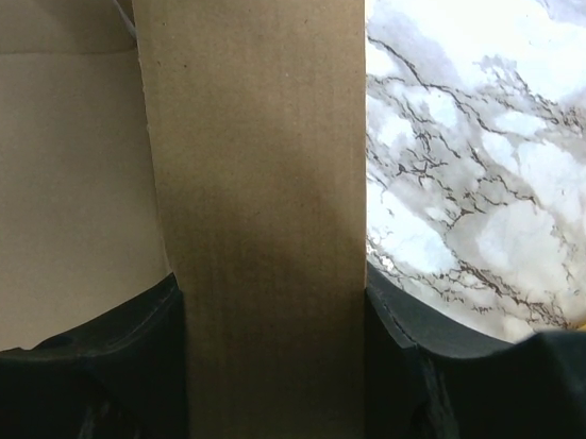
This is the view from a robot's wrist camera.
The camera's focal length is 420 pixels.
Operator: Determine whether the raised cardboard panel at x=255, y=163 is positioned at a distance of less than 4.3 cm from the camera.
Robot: no
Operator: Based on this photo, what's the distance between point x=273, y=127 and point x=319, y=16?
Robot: 2.7 cm
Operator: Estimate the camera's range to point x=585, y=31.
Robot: 20.5 cm
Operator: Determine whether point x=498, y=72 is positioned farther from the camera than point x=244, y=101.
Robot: yes
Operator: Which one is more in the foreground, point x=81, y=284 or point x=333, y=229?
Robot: point x=333, y=229
